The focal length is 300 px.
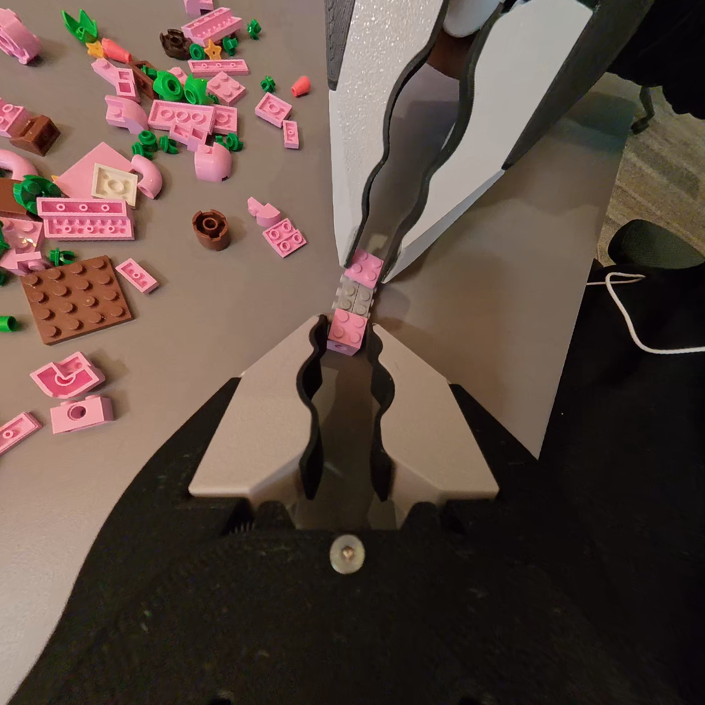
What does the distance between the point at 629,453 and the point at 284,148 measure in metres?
0.251

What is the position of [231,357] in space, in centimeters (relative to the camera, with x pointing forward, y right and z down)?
(13.9, -5.7, 0.2)

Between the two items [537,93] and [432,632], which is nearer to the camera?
[432,632]

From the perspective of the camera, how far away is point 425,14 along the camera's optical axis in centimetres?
8.6

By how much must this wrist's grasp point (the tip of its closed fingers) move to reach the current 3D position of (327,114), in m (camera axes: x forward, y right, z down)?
(0.035, -0.016, -0.137)

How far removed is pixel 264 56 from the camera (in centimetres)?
18.6

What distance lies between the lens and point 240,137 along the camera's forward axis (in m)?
0.168

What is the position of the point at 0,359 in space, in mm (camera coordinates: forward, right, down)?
(117, -140, 3)

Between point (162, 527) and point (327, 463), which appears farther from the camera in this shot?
point (327, 463)

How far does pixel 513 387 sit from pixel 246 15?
0.287 metres

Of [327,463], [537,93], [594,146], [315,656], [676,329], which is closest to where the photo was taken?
[315,656]

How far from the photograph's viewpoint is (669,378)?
0.521ft

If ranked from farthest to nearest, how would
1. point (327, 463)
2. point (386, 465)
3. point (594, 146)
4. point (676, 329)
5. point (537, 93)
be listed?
point (594, 146), point (676, 329), point (327, 463), point (537, 93), point (386, 465)

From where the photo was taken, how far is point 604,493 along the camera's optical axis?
0.149 meters

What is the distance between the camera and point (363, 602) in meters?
0.045

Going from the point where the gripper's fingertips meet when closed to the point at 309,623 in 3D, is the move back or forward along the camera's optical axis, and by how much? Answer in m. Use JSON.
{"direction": "back", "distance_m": 0.110}

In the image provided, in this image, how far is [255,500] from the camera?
63 mm

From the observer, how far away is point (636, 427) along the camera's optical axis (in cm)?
15.5

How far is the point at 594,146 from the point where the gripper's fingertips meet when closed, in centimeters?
27.5

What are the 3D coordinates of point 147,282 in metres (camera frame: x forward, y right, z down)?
(0.135, -0.093, -0.032)

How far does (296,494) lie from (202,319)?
10.3 centimetres

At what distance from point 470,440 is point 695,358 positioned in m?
0.175

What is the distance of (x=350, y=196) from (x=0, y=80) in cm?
18.5

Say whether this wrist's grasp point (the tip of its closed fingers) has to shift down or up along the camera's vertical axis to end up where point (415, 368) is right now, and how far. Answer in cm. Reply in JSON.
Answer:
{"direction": "down", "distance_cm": 2.0}

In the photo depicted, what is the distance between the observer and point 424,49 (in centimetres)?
9.1

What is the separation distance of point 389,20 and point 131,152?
0.138 meters

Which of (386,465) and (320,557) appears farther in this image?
(386,465)
